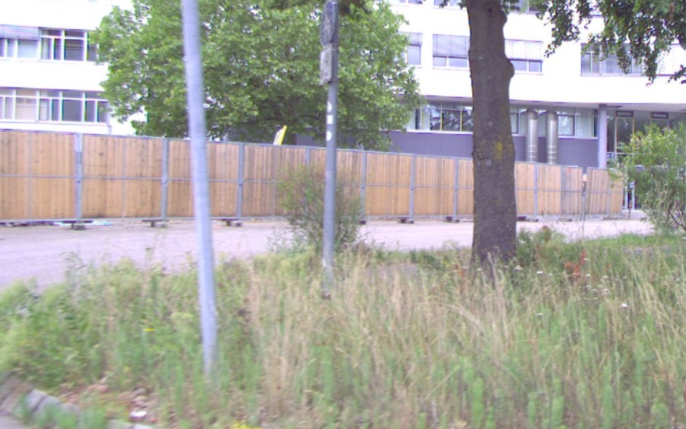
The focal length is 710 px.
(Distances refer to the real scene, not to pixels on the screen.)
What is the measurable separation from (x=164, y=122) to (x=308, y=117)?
7686mm

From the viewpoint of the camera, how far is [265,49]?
87.8 feet

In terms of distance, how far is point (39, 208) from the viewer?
17.3 meters

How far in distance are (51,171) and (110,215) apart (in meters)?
1.62

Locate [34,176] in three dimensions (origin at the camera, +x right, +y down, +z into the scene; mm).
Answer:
(-6795, -837, 17253)

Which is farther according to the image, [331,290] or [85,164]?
[85,164]

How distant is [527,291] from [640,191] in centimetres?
1209

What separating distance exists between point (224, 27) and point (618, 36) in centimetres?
1732

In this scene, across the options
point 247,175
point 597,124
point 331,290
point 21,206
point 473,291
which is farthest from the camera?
point 597,124

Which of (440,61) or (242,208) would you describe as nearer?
(242,208)

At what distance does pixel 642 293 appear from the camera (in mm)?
6212

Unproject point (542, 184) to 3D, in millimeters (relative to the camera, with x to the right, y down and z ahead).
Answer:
(7730, -1087, 26674)

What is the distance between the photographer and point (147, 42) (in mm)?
28469

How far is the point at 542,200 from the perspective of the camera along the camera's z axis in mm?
26687

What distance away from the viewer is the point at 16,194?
17.1 meters

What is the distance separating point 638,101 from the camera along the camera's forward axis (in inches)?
1632

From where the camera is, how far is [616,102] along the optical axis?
41890mm

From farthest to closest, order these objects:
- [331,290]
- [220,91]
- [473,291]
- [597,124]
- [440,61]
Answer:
1. [440,61]
2. [597,124]
3. [220,91]
4. [473,291]
5. [331,290]

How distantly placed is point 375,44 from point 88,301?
87.3 ft

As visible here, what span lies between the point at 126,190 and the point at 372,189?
7.27 metres

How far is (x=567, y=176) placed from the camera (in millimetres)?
28118

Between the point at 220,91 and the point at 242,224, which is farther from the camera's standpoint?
the point at 220,91

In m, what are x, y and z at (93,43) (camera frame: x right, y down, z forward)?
(-9.35, -6.32, 28.84)
